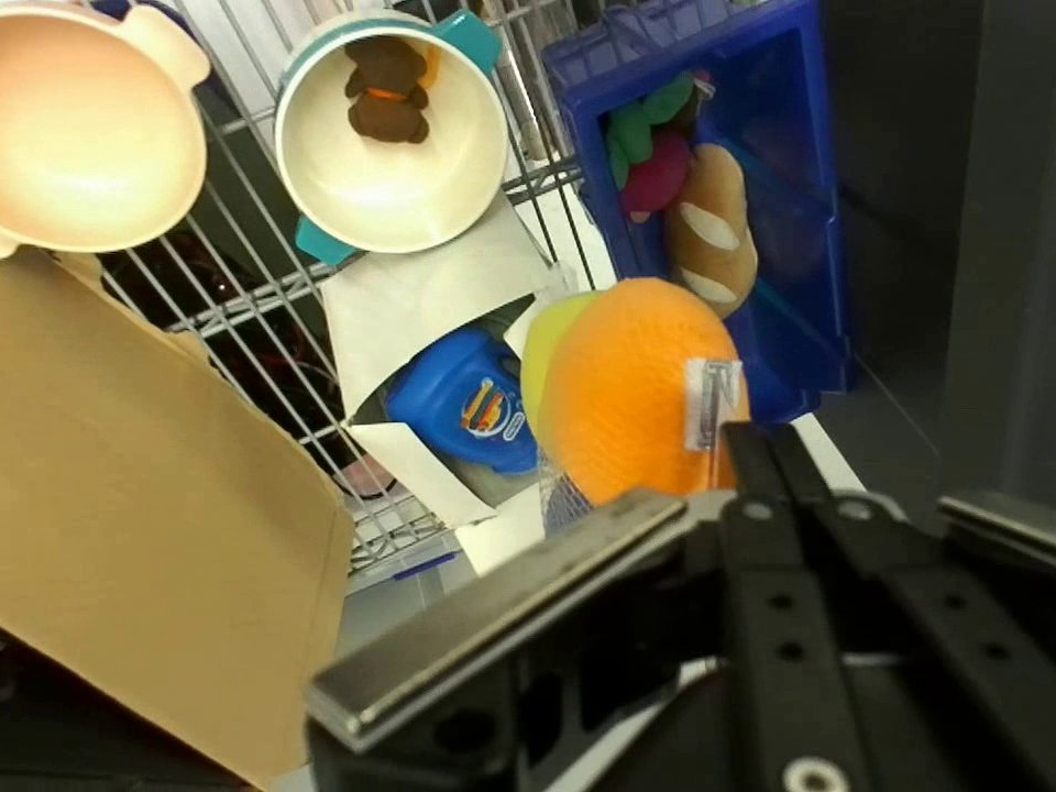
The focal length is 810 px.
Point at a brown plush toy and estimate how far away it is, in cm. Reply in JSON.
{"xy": [384, 84], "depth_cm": 44.1}
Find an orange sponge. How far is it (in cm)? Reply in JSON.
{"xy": [623, 410], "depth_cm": 18.9}
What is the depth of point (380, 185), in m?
0.473
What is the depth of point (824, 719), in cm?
7.4
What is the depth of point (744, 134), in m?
0.513
